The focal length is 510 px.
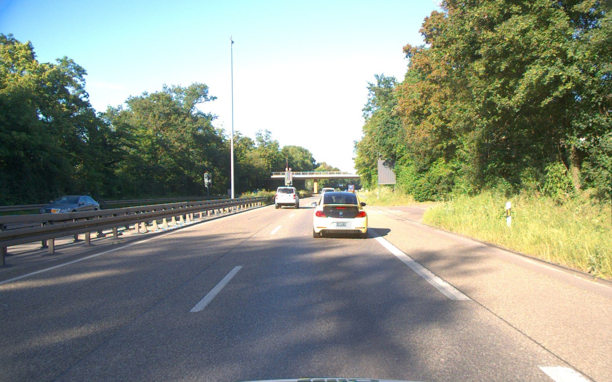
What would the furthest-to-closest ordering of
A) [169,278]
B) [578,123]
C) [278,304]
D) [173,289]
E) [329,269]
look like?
[578,123] → [329,269] → [169,278] → [173,289] → [278,304]

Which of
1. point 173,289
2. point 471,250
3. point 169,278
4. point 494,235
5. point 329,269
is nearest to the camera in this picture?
point 173,289

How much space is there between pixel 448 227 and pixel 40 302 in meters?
16.4

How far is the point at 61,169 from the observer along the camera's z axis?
43.7m

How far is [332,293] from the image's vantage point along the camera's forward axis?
778 centimetres

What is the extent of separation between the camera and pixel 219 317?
6318mm

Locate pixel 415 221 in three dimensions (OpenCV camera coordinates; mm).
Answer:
(5393, 1658, 26503)

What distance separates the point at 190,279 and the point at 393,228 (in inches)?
559

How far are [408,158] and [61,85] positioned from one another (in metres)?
32.2

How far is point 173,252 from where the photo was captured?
1286cm

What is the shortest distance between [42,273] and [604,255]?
1028 cm

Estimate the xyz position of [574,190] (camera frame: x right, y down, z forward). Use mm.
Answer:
(9121, 71, 17840)

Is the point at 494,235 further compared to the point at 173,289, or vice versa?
the point at 494,235

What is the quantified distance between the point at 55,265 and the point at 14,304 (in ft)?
12.4

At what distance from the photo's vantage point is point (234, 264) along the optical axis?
35.8 feet

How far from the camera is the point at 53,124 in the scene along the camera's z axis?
43.3m

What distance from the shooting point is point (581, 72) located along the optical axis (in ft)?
46.6

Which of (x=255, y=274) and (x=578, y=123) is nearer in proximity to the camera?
(x=255, y=274)

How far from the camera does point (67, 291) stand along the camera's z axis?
25.9ft

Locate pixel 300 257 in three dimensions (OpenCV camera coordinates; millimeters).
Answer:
(-248, 1570, 12135)

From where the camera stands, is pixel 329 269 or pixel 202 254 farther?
pixel 202 254

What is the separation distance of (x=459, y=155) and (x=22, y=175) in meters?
32.1

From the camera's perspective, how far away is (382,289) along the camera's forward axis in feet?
26.9
